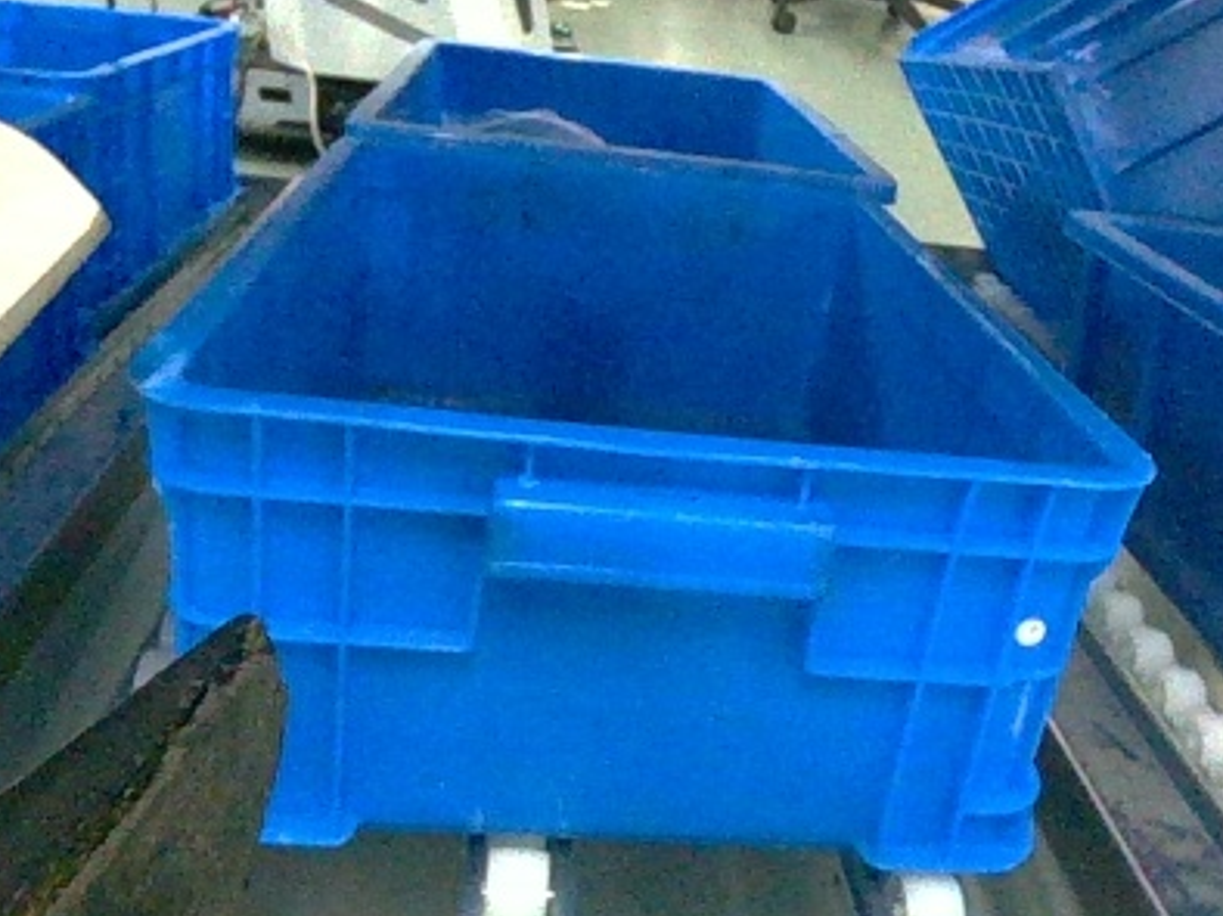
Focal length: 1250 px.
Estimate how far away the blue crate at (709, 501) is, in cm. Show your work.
True size: about 30.0 cm
Endpoints: (158, 479), (1125, 519)
Size in the image = sqrt((1125 - 158)^2 + (519 - 479)^2) = 968 px
Depth = focal length * true size / size in the image = 1250 * 30.0 / 968 = 38.7 cm
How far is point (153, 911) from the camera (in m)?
0.076
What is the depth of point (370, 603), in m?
0.383
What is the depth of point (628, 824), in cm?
43.1
